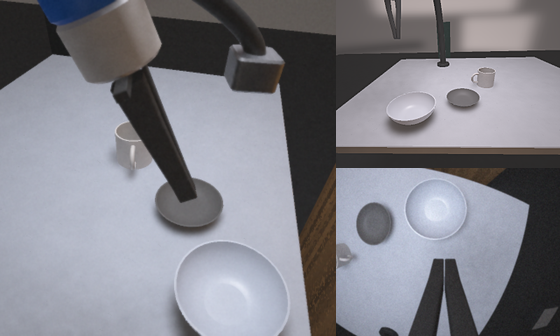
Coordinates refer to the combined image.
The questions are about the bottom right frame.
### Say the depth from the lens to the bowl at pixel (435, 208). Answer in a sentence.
Looking through the camera, the bowl at pixel (435, 208) is about 32.8 cm away.

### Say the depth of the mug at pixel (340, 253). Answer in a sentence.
Looking through the camera, the mug at pixel (340, 253) is about 28.8 cm away.

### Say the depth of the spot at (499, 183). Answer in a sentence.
Looking through the camera, the spot at (499, 183) is about 105.8 cm away.

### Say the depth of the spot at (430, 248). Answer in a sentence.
Looking through the camera, the spot at (430, 248) is about 35.6 cm away.

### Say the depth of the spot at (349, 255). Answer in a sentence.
Looking through the camera, the spot at (349, 255) is about 32.4 cm away.

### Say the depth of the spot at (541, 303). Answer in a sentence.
Looking through the camera, the spot at (541, 303) is about 132.0 cm away.

